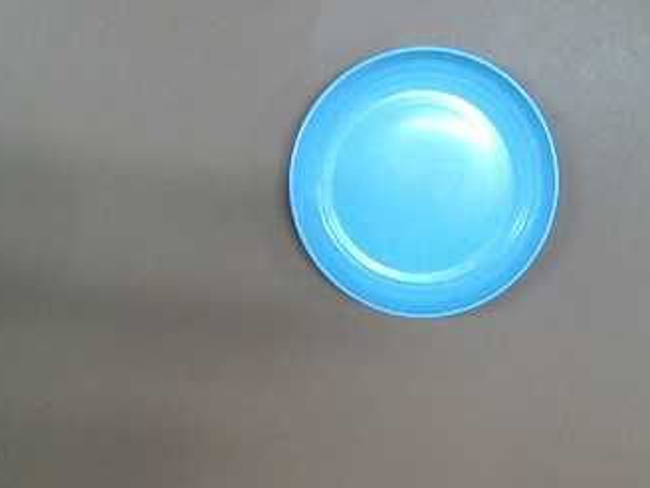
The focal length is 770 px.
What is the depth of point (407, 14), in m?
0.55
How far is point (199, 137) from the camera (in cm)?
57.4
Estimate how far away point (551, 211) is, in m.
0.56
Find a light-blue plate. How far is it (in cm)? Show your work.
Position in the image: (425, 163)
Edges: (424, 48), (424, 316)
Apparent span = 316 − 48 = 268 px
True span ≈ 19.6 cm
Distance = focal length × true span ÷ apparent span = 770 × 19.6 ÷ 268 = 56.3 cm
